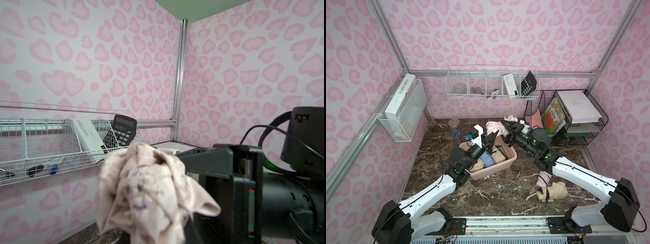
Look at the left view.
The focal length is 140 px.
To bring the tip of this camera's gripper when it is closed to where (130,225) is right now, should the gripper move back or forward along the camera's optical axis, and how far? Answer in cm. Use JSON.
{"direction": "back", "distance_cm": 3.3}

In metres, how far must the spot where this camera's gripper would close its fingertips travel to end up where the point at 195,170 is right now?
0.032

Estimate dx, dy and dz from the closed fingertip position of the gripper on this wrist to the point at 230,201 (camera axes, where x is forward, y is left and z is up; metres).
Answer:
(0.007, -0.053, -0.006)

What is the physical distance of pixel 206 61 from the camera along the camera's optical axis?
0.770 meters

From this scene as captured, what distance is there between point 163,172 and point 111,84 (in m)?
0.561

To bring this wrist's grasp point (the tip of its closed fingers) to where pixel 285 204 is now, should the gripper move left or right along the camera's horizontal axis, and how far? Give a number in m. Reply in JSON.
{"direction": "right", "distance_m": 0.099}

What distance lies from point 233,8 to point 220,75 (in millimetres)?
300

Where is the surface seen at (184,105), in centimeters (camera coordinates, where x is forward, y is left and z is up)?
(86.2, -14.2, 9.6)

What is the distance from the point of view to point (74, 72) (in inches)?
18.00

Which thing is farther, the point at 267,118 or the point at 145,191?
the point at 267,118

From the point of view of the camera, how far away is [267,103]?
60.0 cm

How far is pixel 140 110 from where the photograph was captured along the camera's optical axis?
0.692 metres

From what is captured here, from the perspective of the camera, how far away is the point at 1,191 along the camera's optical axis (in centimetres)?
35.6

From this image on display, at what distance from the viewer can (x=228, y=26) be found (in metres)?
0.696

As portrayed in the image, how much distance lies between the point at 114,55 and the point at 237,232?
0.617 m

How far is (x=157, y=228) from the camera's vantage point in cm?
5.7

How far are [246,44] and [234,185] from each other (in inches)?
29.59

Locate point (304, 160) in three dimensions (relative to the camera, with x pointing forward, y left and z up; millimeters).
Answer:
(130, -134, -34)

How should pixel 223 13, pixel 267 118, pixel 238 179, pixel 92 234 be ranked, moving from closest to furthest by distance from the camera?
pixel 238 179
pixel 92 234
pixel 267 118
pixel 223 13

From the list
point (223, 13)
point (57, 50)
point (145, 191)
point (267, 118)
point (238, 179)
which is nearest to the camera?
point (145, 191)

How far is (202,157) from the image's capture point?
104 millimetres

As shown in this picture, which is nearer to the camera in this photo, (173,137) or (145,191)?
(145,191)

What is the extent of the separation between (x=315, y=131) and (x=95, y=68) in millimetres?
579

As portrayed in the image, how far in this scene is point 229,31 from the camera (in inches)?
27.34

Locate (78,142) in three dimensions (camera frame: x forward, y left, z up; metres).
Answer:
(0.351, 0.217, -0.051)

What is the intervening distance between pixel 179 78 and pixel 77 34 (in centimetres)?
57.0

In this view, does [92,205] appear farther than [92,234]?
Yes
